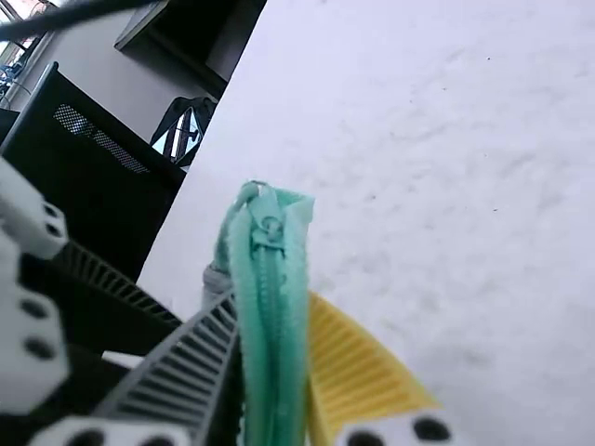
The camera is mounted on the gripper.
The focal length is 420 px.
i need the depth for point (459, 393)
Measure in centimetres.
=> 18.3 centimetres, roughly.
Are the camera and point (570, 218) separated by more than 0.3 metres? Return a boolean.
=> false
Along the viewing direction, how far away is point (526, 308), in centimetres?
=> 17.6 centimetres.
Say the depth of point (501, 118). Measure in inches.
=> 9.1 inches, roughly.
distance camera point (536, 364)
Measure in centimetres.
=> 16.5 centimetres from the camera.
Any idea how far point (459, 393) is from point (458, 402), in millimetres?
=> My estimate is 4 millimetres.
